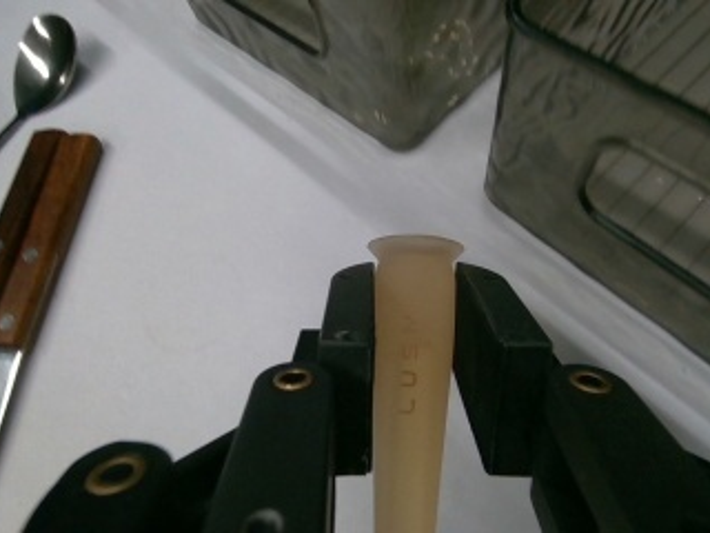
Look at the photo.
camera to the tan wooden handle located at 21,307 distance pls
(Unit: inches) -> Roughly 7.0in
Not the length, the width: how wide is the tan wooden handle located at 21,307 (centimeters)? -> Roughly 1.5cm
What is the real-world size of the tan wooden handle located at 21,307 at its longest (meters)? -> Roughly 0.093m
